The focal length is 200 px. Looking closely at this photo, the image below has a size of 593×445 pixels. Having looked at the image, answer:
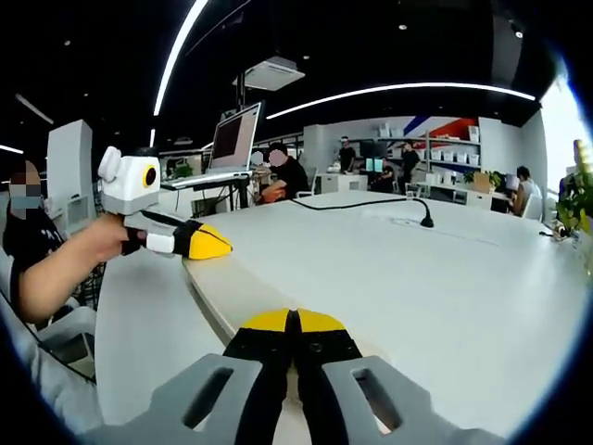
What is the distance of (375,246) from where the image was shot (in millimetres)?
310

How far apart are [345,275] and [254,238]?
7.81 inches

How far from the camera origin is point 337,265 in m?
0.254

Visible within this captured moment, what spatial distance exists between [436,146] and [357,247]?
203.50 inches

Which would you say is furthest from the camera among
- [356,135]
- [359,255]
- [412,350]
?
[356,135]

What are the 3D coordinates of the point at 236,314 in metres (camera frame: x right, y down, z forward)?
(-0.041, 0.067, 0.126)

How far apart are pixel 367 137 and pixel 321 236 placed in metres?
5.457

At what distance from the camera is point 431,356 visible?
9.2cm

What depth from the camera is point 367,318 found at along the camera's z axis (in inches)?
5.93

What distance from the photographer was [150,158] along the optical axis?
0.183 metres

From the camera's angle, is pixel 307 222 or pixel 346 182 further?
pixel 346 182

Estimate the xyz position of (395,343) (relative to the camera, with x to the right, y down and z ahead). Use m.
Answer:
(0.079, 0.095, 0.116)

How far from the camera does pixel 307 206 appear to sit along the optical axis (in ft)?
2.104

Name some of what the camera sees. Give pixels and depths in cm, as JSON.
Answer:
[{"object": "tabletop", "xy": [148, 315], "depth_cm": 13.9}, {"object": "stand", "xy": [243, 193], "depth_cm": 78.3}]

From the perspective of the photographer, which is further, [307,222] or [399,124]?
[399,124]

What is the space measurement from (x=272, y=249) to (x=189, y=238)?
14.9 cm

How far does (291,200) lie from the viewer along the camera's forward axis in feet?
2.553

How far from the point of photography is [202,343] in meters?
0.121
